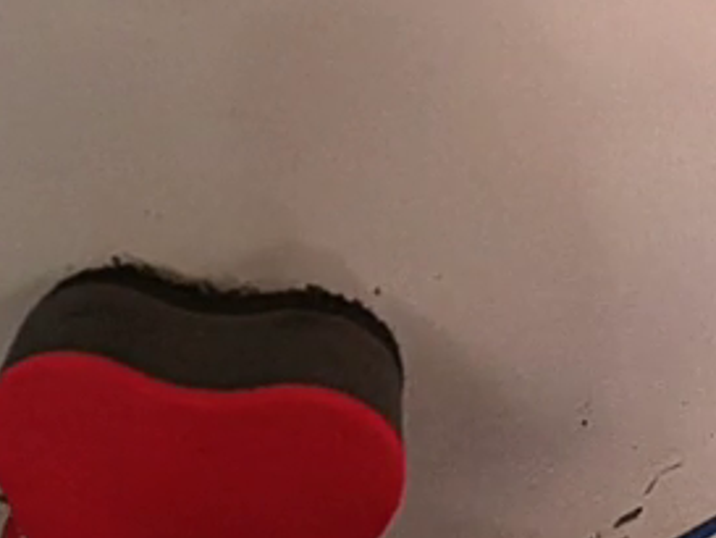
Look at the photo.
In the comparison between pixel (x=331, y=363) and pixel (x=680, y=82), the closer to the camera is pixel (x=331, y=363).
By my estimate, pixel (x=116, y=345) is 75mm from the camera.
The distance from the camera to pixel (x=145, y=221) is 86mm.
